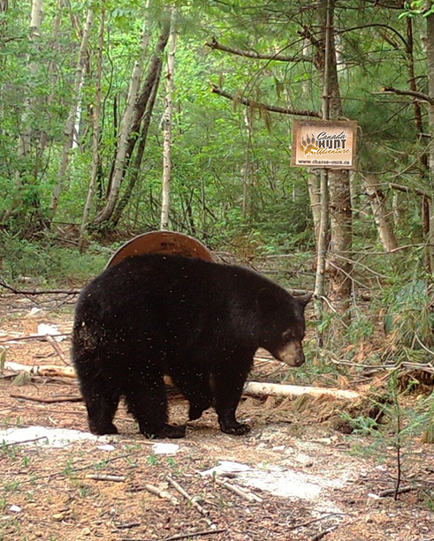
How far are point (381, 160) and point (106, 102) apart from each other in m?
15.1

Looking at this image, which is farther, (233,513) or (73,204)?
(73,204)

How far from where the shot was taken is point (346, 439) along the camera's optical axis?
16.6ft

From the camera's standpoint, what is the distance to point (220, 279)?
5.55 m

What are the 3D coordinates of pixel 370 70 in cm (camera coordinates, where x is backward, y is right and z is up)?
(-859, 187, 244)

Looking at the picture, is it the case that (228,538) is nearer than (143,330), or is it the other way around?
(228,538)

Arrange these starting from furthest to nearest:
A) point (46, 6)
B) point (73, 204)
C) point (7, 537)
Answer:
point (46, 6)
point (73, 204)
point (7, 537)

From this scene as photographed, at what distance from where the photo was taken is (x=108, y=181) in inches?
712

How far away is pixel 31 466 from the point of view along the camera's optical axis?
407 cm

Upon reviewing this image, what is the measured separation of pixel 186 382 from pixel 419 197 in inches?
124

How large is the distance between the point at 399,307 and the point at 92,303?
268 centimetres

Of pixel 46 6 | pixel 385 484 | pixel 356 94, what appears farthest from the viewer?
pixel 46 6

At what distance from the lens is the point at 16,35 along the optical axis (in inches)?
522

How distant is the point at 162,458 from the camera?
4359 mm

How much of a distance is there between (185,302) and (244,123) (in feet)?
41.0

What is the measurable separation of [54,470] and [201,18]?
19.7ft

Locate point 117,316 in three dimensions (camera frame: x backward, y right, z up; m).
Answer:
(-5.09, -0.72, -0.33)

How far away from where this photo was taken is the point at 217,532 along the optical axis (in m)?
3.30

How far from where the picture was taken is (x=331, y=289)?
732cm

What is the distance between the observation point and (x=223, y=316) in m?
5.44

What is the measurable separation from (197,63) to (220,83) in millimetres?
19922

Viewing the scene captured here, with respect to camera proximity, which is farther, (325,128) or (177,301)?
(325,128)

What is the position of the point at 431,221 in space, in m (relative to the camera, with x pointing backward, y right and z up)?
(-6.77, 2.06, 0.48)
